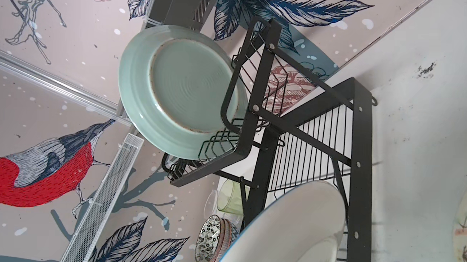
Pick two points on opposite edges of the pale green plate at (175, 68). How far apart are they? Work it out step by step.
Actual size ≈ 17.8 cm
Edge pixels: (164, 151), (182, 27)
Size in the image = sqrt((182 - 164)^2 + (151 - 27)^2) = 125 px
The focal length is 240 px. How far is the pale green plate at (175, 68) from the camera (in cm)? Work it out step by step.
Depth = focal length * actual size / size in the image = 240 * 17.8 / 125 = 34.2 cm
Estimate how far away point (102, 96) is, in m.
0.849
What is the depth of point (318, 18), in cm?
55.1
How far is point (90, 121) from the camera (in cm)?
83.2
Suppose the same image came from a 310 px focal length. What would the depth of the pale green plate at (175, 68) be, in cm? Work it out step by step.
Depth = focal length * actual size / size in the image = 310 * 17.8 / 125 = 44.1 cm
